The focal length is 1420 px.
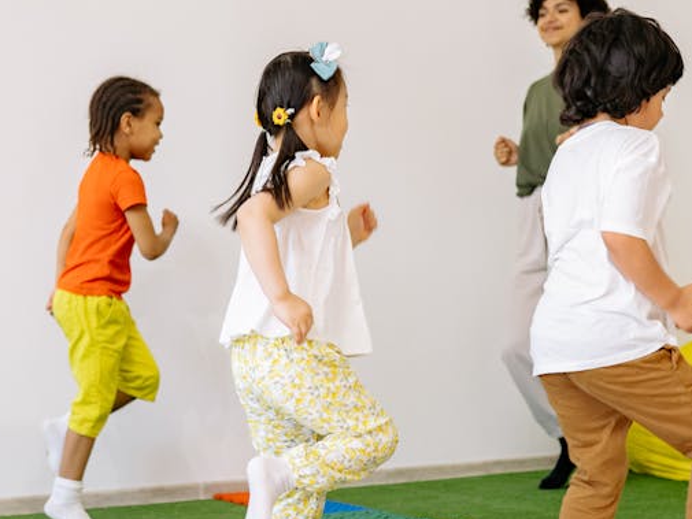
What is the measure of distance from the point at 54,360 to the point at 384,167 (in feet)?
4.45

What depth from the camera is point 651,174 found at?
251cm

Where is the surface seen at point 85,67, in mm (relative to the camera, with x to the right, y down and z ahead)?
(-807, -594, 4383)

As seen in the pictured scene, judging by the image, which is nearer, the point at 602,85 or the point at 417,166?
the point at 602,85

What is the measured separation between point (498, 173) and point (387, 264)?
1.96 feet

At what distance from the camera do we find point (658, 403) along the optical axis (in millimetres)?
2515

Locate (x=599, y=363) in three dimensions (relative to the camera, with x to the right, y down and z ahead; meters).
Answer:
(0.45, 0.18, 2.53)

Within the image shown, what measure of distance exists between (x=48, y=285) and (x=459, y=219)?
5.11 feet

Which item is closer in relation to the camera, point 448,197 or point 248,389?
point 248,389

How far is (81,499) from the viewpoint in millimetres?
3866

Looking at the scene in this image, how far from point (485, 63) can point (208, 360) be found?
1529 mm

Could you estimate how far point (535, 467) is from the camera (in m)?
5.24

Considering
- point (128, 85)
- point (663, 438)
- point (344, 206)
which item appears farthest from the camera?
point (344, 206)

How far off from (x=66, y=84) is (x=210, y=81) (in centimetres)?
49

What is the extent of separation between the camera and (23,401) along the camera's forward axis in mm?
4277

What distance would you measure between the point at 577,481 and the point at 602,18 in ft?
2.82

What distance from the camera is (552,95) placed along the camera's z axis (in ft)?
14.6

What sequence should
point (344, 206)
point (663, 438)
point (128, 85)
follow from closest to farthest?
point (663, 438) → point (128, 85) → point (344, 206)

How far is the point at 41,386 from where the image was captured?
4304 millimetres

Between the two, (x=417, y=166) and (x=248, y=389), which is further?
(x=417, y=166)

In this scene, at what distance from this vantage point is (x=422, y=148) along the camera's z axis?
504cm

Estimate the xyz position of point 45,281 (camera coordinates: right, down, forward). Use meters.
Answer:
(-0.92, 0.07, 4.32)

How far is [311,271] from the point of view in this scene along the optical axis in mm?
2686
